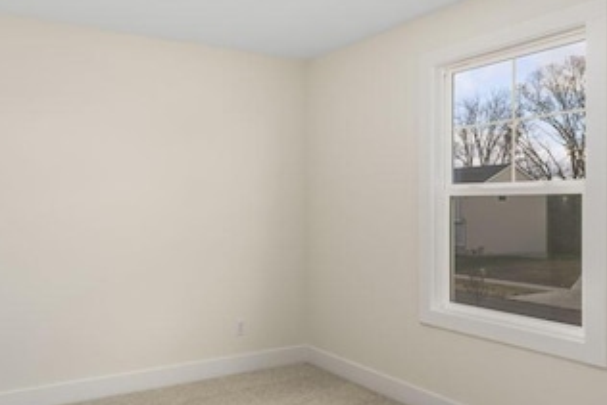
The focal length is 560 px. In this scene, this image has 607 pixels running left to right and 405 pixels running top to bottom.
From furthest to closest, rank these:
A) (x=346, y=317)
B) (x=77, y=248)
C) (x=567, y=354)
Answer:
(x=346, y=317), (x=77, y=248), (x=567, y=354)

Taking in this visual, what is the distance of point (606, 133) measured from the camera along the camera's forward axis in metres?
2.84

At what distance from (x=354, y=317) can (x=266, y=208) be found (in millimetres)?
1109

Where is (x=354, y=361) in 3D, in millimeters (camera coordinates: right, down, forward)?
(355, 1206, 4261)

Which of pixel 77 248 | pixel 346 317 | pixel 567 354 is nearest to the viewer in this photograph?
pixel 567 354

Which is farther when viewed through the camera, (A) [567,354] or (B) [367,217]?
(B) [367,217]

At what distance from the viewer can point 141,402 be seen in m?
3.60

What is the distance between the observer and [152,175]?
3.93 metres

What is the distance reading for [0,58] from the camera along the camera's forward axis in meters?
3.28

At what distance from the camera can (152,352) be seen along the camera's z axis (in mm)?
3906

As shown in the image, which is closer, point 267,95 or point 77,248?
point 77,248

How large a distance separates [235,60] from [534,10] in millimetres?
2139

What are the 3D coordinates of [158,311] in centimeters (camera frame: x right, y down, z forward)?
(-108, 80, 394)

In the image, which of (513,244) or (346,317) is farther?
(346,317)

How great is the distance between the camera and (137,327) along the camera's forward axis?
12.6 ft

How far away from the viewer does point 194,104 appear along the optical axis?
4151mm

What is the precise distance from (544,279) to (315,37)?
2.21 meters

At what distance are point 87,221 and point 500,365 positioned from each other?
8.86 ft

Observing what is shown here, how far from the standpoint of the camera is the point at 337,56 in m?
4.46

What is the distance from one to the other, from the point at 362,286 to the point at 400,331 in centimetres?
47

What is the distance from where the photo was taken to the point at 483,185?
138 inches

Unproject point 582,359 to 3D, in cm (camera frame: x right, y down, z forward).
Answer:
(132, 77, 290)

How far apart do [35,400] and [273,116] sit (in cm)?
278
